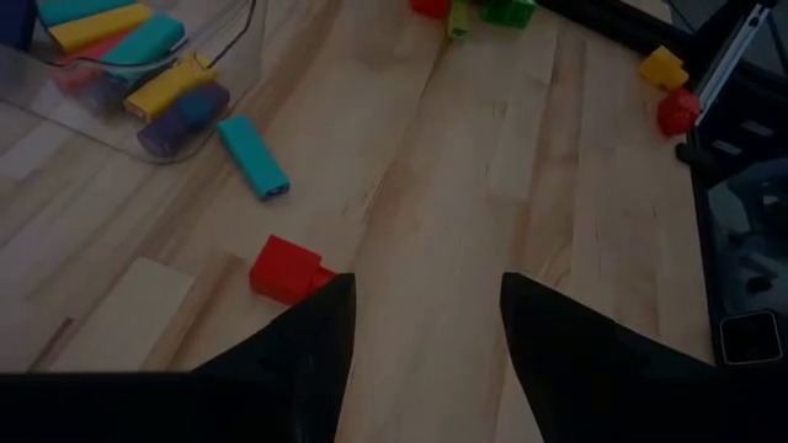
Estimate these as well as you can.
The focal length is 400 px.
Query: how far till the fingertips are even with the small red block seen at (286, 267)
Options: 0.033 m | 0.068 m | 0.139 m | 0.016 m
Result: 0.139 m
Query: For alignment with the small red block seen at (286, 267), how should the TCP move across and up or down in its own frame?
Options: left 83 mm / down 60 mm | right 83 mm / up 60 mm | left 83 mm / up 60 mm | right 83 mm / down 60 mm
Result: left 83 mm / down 60 mm
